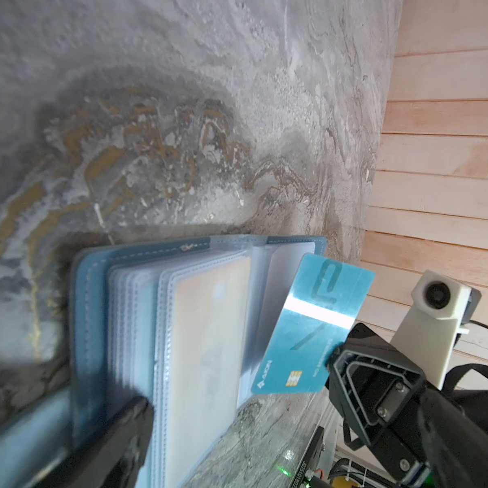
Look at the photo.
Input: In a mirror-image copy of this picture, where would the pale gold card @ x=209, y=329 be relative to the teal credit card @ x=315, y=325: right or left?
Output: right
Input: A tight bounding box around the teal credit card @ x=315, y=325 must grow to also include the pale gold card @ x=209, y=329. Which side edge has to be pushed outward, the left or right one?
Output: left
